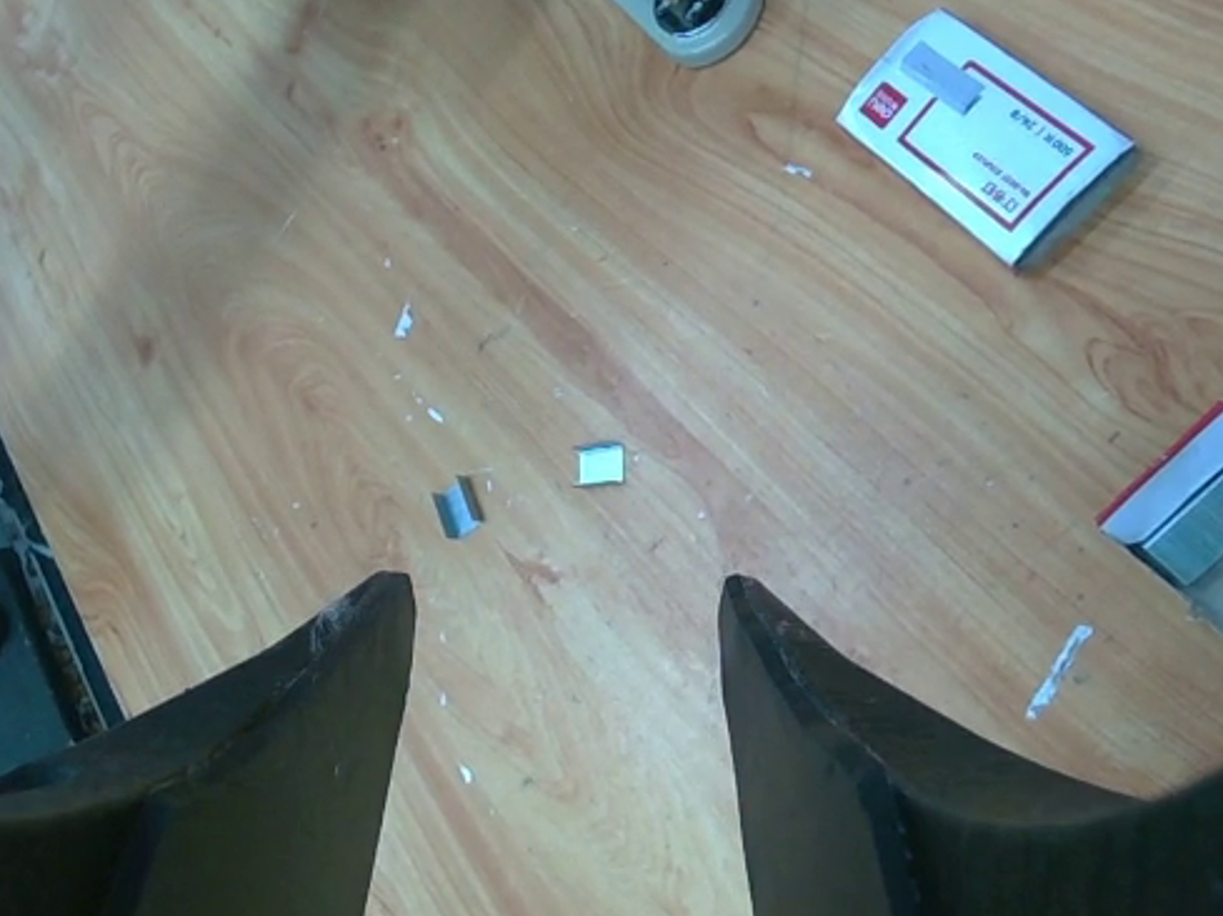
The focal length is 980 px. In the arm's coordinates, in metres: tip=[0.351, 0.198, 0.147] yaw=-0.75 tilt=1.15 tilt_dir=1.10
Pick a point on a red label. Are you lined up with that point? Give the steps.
Red label: pixel (889, 101)
Where the gripper would land if lowered straight down: (844, 631)
Error right in the image ≈ 0.025 m
Error up in the image ≈ 0.139 m
Image right, in the arm's axes = (cos(yaw), sin(yaw)) = (cos(-0.75), sin(-0.75)) = (0.732, -0.682)
Image up, in the arm's axes = (-sin(yaw), cos(yaw)) = (0.682, 0.732)
Move = error right · image right + error up · image up = 0.025 · (0.732, -0.682) + 0.139 · (0.682, 0.732) = (0.113, 0.085) m
Goal = tip + move = (0.351, 0.198) + (0.113, 0.085) = (0.464, 0.283) m
Distance to move = √(0.113² + 0.085²) = 0.141 m
Lined up (within 0.02 m)? 0.141 ≥ 0.02, so no
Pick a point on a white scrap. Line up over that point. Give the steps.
White scrap: pixel (1081, 634)
Where the gripper would land if lowered straight down: (844, 631)
Error right in the image ≈ 0.058 m
Error up in the image ≈ -0.002 m
Image right, in the arm's axes = (cos(yaw), sin(yaw)) = (cos(-0.75), sin(-0.75)) = (0.732, -0.682)
Image up, in the arm's axes = (-sin(yaw), cos(yaw)) = (0.682, 0.732)
Move = error right · image right + error up · image up = 0.058 · (0.732, -0.682) + (-0.002) · (0.682, 0.732) = (0.041, -0.041) m
Goal = tip + move = (0.351, 0.198) + (0.041, -0.041) = (0.392, 0.157) m
Distance to move = √(0.041² + (-0.041)²) = 0.058 m
Lined up before moving (within 0.02 m)? 0.058 ≥ 0.02, so no
